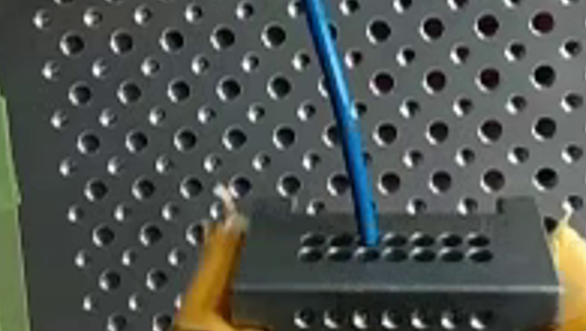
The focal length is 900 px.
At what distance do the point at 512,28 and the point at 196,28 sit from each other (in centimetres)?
11.9

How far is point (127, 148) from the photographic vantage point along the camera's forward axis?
0.368 meters

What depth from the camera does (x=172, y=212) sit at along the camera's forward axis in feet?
1.233

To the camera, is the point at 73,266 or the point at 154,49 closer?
the point at 154,49

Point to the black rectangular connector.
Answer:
(395, 281)

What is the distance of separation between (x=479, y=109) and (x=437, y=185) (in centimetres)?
3.6

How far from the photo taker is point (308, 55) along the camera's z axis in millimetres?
341

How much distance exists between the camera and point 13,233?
392 millimetres

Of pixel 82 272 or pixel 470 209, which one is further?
pixel 82 272

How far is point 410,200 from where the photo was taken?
35.0 centimetres

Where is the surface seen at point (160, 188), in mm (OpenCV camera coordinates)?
(-53, 9, 371)

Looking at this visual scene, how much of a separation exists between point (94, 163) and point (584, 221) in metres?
0.195

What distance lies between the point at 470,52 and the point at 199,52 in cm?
10.3

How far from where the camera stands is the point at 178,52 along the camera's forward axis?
1.152 feet

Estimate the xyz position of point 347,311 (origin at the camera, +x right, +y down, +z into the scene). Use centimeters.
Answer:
(0.6, 1.7, 10.4)

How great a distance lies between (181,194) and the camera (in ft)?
1.214

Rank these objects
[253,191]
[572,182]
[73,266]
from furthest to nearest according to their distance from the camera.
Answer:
[73,266] > [253,191] > [572,182]

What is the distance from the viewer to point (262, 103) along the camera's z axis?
350mm

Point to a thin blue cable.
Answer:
[314,1]
